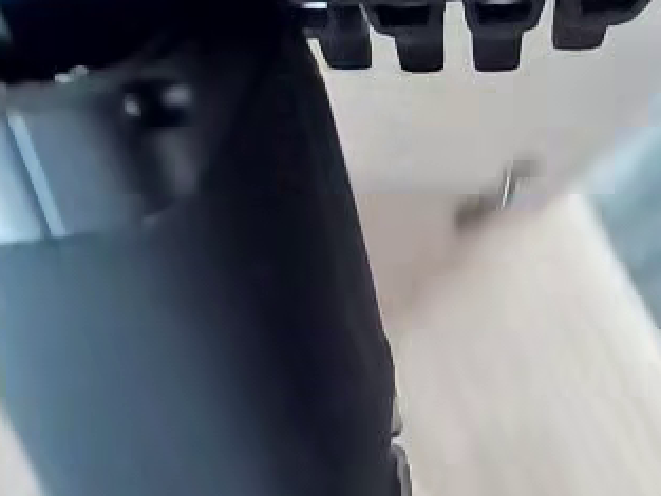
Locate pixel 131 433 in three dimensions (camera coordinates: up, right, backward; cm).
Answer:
(-1.9, -2.0, -7.3)

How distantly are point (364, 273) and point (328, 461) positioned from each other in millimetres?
24

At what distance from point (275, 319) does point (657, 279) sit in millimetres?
665

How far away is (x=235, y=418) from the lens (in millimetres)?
74

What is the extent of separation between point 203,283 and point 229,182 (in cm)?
1.0

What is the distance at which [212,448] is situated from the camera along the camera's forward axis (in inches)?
2.96

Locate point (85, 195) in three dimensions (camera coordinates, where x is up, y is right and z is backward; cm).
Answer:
(0.5, -2.1, -5.9)

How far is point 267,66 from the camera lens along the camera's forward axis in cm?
6.4

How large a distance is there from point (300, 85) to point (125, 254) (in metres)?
0.025

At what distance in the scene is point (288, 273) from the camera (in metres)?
0.073

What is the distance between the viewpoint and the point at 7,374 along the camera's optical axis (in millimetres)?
72

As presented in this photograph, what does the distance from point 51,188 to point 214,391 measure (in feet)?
0.089

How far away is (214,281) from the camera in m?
0.067

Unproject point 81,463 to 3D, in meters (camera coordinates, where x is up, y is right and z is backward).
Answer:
(-0.022, -0.026, -0.075)

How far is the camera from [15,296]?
2.58 inches

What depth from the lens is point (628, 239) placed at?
661 millimetres

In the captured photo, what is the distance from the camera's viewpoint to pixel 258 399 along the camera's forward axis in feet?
0.245
